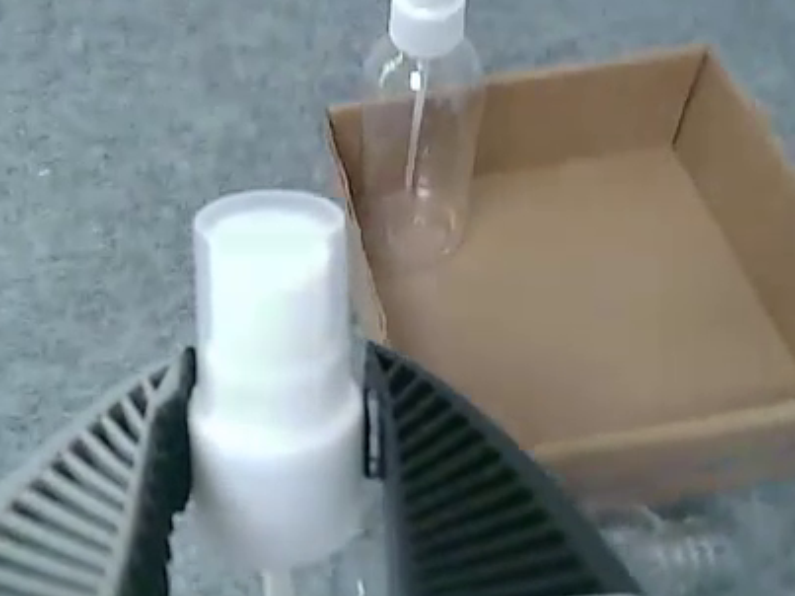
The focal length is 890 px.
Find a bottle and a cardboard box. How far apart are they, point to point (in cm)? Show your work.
Bottle: pixel (425, 79), depth ≈ 33.5 cm
Cardboard box: pixel (653, 306), depth ≈ 39.5 cm
Difference across the image ≈ 14.1 cm
Depth difference = 39.5 - 33.5 = 6.0 cm
Distance = √(difference across the image² + depth difference²) = √(14.1² + 6.0²) = 15.3 cm
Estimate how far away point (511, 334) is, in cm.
39.1
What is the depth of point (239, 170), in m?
0.440
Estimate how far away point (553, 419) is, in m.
0.367
